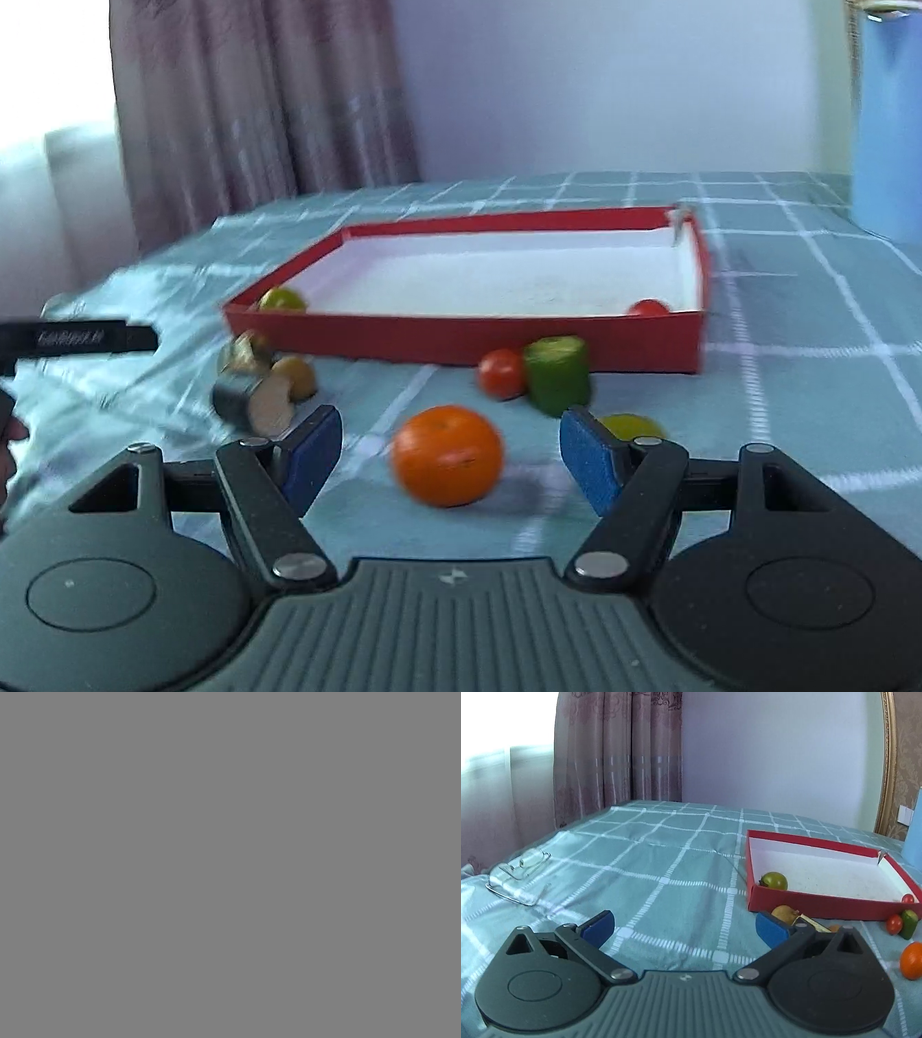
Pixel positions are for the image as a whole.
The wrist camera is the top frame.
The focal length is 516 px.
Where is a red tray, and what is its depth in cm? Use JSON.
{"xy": [457, 334], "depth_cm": 27.5}
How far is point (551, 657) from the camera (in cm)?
4.2
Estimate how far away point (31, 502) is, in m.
0.20
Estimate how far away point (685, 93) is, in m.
1.01
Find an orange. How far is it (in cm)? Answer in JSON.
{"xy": [448, 457], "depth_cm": 18.5}
